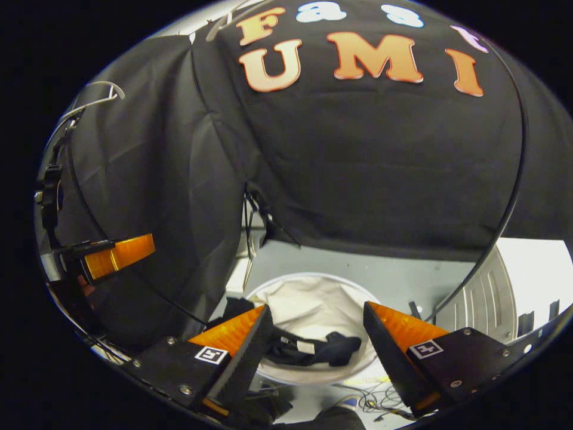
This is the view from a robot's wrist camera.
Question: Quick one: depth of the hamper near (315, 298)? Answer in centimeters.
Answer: 49.4 cm or so.

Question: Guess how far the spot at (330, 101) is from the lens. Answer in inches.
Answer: About 26.4 in from the camera.

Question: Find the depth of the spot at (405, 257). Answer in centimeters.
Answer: That's 91.8 cm.

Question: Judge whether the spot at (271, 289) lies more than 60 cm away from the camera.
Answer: No

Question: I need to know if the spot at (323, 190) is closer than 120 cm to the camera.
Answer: Yes

